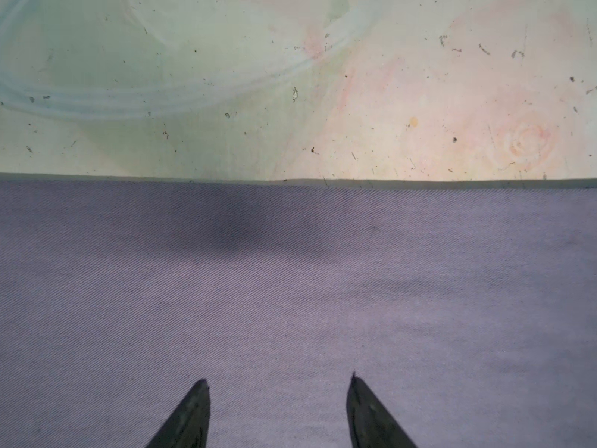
> Depth of the spot at [456, 335] from the viewer in millimeters? Roughly is fine. Number only.
198
> distance from camera to the spot at [572, 282] in millimeters? Roughly is fine. Number only.
212
> Say the depth of the spot at [399, 201]. I need it in millimeters. Roughly is fine. Number only.
188
> What's the straight distance from the spot at [247, 210] over to the spot at [456, 335] in millimeters? Roughly is fine. Number only.
181
> Say the depth of the spot at [108, 16]. I need it in millimeters. Roughly is fine. Number only.
154
> How far does the spot at [309, 304] lie from the point of view of this shot in millimeters? Roughly is fine. Number only.
179
